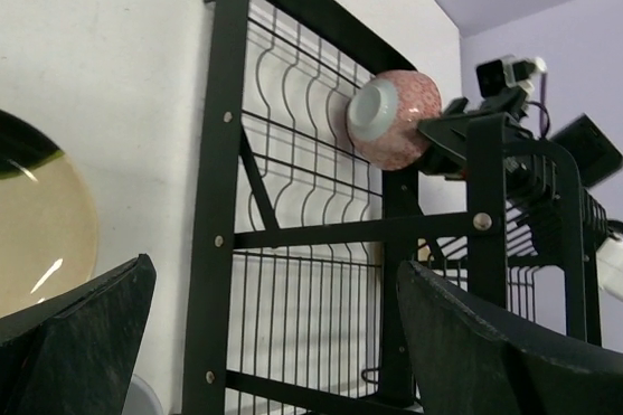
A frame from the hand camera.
Operator: Is the claw hovering to the left of the rack at pixel column 296, row 360?
[A] Yes
[B] No
Robot: [A]
Operator: From the small pink-patterned bowl at pixel column 386, row 111, in which camera directions and by how much does the cream plate at pixel column 16, row 215 lie? Left/right, up/down, forward/back please.
[A] 10.6 in right; 4.3 in down; 7.7 in back
[B] 10.6 in right; 4.3 in up; 7.7 in back
[C] 10.6 in left; 4.3 in up; 7.7 in back
[D] 10.6 in left; 4.3 in down; 7.7 in back
Robot: [D]
Operator: Which way does the cream plate at pixel column 16, row 215 have to go in the picture to reach the rack at pixel column 296, row 360? Up or down?
[A] up
[B] down
Robot: [B]
Operator: From the camera's viewpoint, does the cream plate at pixel column 16, row 215 sit closer or farther than the rack at pixel column 296, row 360?
[A] farther
[B] closer
Robot: [B]
